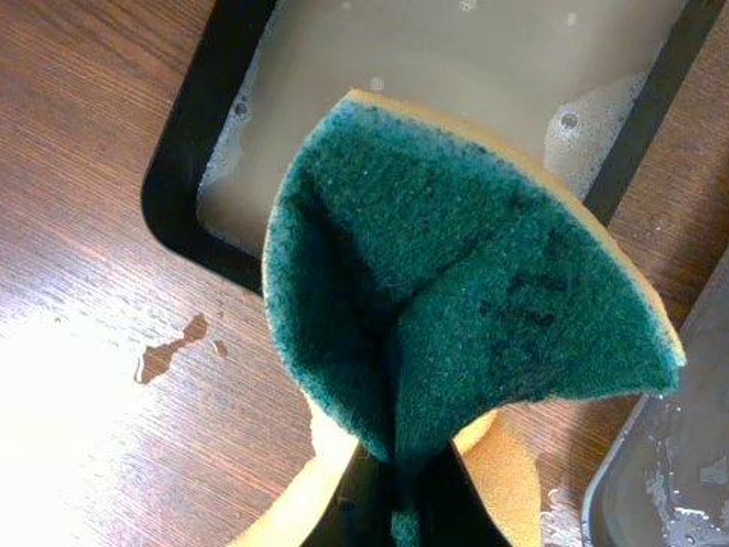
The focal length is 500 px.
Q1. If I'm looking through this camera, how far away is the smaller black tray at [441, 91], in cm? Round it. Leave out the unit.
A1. 23

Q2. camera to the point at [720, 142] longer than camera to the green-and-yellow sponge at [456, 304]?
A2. yep

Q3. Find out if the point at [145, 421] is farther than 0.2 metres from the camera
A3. yep

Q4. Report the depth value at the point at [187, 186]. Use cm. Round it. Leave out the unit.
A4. 25

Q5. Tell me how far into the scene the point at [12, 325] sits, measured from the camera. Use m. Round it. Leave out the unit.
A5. 0.30

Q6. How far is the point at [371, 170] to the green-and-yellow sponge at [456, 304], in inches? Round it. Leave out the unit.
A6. 1

